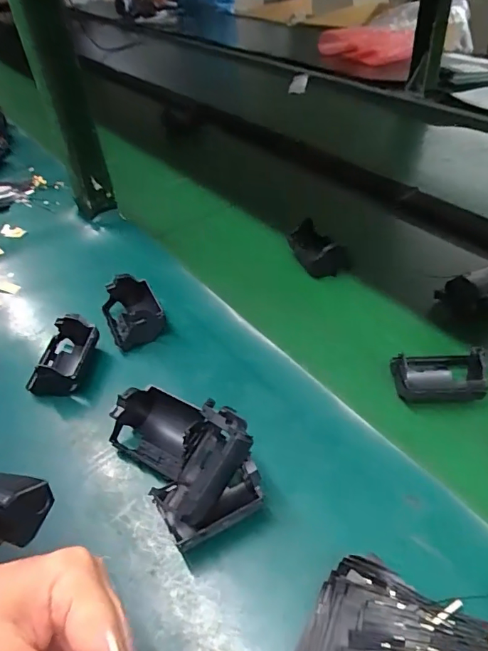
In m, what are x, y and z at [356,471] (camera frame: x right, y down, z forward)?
(0.081, 0.105, 0.343)

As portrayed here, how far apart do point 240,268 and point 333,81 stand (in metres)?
0.706

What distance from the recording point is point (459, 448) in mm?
371

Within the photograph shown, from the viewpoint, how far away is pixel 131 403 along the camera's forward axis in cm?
39.6

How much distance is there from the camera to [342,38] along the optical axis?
1172 mm

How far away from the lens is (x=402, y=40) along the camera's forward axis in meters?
1.135

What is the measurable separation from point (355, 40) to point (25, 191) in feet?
2.934

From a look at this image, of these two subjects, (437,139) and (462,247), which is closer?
(462,247)

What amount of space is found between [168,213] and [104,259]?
178 mm

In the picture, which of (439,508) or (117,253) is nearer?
(439,508)

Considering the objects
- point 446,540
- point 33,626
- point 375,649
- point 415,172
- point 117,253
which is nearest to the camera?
point 33,626

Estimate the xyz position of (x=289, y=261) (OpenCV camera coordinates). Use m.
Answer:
(0.055, -0.077, 0.569)

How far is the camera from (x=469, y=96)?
98.1 cm

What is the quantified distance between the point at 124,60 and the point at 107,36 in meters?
0.100

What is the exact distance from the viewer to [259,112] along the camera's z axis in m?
1.210

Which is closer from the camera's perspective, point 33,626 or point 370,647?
point 33,626

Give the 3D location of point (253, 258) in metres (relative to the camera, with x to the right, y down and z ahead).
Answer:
(0.012, -0.084, 0.595)

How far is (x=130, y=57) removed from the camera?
143.6 cm

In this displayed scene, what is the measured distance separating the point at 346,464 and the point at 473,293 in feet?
0.735

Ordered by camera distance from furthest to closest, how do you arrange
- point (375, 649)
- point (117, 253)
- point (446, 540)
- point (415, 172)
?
point (415, 172) > point (117, 253) > point (446, 540) > point (375, 649)

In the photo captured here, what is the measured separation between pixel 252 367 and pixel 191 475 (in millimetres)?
114

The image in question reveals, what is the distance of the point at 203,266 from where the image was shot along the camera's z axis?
623mm

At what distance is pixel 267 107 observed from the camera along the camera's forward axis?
1173mm
